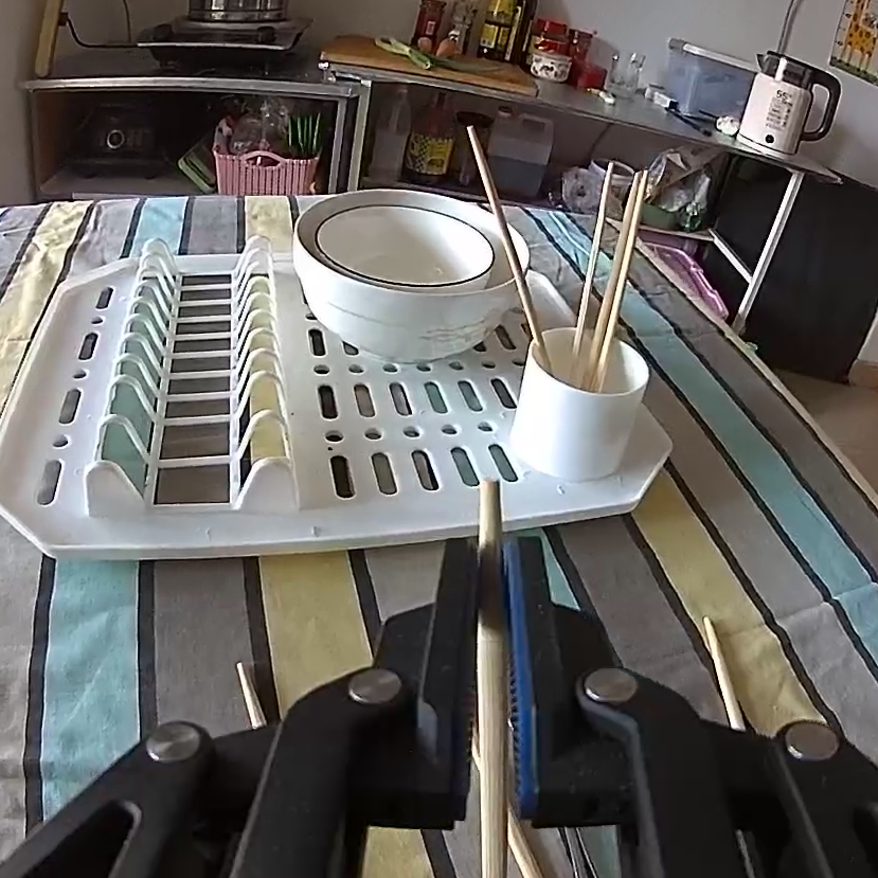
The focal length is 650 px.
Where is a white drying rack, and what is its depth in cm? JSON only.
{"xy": [182, 412], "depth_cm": 34.8}
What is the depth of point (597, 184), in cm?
163.1
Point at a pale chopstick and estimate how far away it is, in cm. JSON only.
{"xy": [247, 685], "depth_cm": 23.3}
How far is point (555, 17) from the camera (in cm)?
149.5
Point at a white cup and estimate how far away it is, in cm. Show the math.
Location: (565, 431)
Endpoints: (519, 393), (636, 420)
Size in the image = sqrt((636 - 519)^2 + (420 - 393)^2) = 120 px
Actual size ≈ 6.5 cm
Distance from the camera = focal length * actual size / size in the image = 650 * 6.5 / 120 = 35.2 cm
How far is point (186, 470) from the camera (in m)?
0.313
